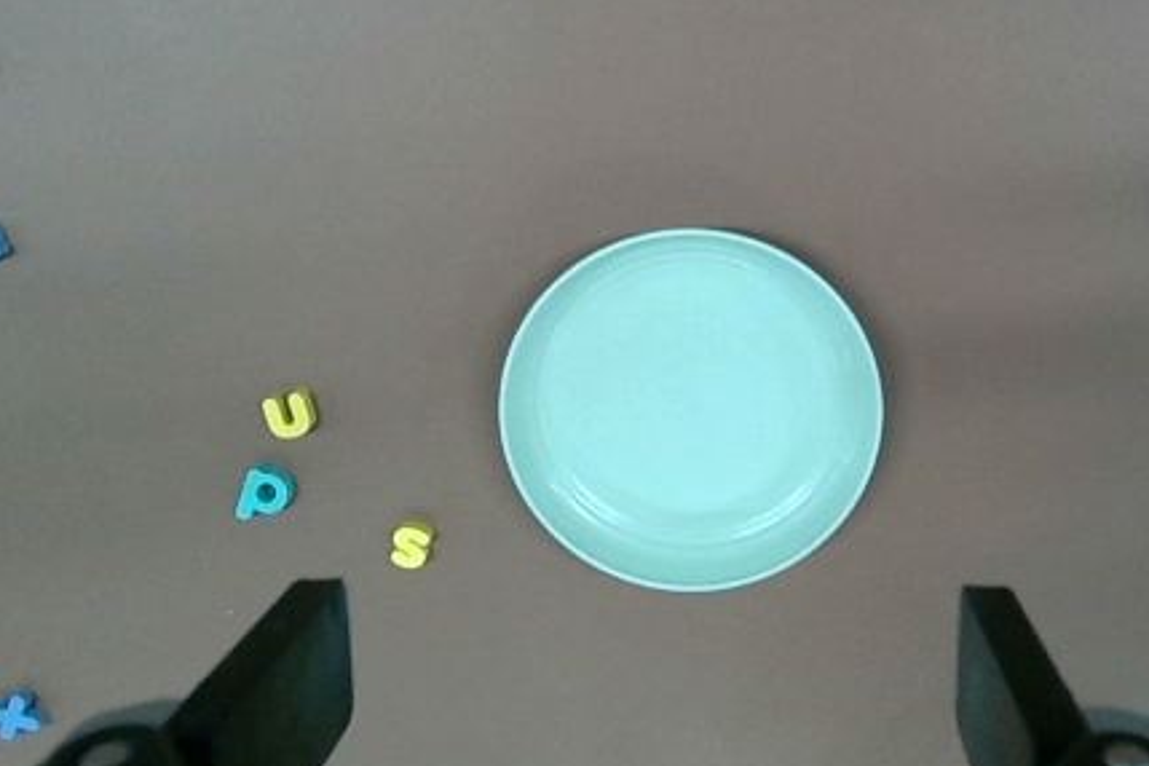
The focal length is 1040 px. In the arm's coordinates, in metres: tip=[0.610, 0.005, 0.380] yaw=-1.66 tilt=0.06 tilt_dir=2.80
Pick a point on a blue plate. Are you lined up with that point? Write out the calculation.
Blue plate: at (692, 381)
Going straight down, the gripper lands at: (713, 229)
Gap right in the picture ≈ -0.013 m
Gap up in the picture ≈ -0.086 m
Picture right, in the arm's axes = (cos(yaw), sin(yaw)) = (cos(-1.66), sin(-1.66)) = (-0.089, -0.996)
Picture up, in the arm's axes = (-sin(yaw), cos(yaw)) = (0.996, -0.089)
Move = gap right × picture right + gap up × picture up = -0.013 × (-0.089, -0.996) + (-0.086) × (0.996, -0.089) = (-0.084, 0.021) m
Target = tip + move = (0.610, 0.005) + (-0.084, 0.021) = (0.526, 0.026) m
Distance to move = √((-0.084)² + 0.021²) = 0.087 m
Lined up (within 0.02 m)? 0.087 ≥ 0.02, so no
